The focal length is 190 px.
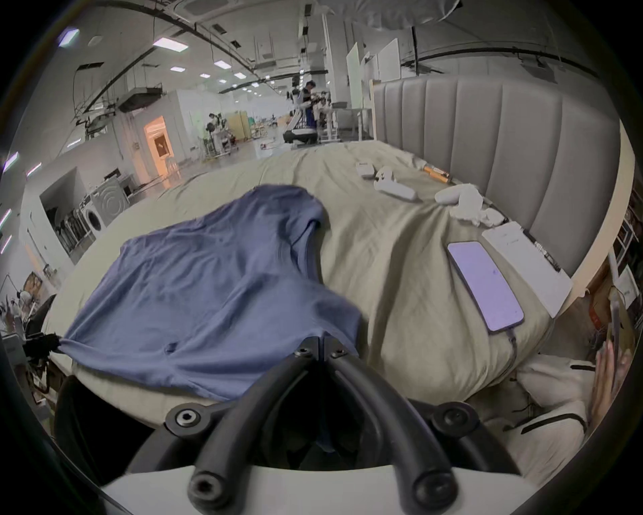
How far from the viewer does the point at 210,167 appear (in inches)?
150.68

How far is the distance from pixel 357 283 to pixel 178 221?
54.5cm

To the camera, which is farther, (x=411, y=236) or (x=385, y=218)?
(x=385, y=218)

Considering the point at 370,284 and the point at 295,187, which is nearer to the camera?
the point at 370,284

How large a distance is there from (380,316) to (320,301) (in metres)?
0.070

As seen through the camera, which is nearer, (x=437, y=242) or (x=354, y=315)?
(x=354, y=315)

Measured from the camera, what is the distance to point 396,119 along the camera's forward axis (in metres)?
0.668

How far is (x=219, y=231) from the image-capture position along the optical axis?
14.53 inches

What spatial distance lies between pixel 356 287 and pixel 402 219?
182 millimetres

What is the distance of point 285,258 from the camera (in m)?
0.277

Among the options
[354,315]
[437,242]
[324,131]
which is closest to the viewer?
[354,315]

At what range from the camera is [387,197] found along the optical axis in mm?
410

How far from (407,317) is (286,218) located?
0.896 feet

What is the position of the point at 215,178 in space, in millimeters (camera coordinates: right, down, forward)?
(-502, -374, 761)

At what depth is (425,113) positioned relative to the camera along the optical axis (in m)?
0.480

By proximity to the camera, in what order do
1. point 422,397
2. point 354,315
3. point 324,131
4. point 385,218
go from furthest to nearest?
point 324,131, point 385,218, point 354,315, point 422,397

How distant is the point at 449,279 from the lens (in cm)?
22.7

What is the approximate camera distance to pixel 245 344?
17.5 centimetres

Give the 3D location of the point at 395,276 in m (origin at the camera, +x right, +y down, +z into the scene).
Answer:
(0.100, 0.026, 0.243)

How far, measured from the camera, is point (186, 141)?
479.3cm

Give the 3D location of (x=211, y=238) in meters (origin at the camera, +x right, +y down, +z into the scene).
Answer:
(-0.233, -0.040, 0.359)

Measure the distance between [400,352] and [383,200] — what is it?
32.8 centimetres

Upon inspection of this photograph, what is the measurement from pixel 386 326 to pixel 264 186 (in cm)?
40.5
